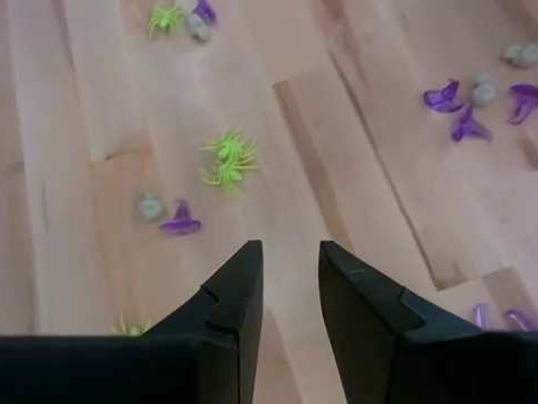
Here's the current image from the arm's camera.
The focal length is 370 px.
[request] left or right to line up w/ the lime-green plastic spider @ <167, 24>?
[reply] left
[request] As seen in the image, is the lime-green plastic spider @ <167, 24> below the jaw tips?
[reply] no
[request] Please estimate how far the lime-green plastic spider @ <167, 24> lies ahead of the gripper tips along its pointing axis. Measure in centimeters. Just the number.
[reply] 19.7
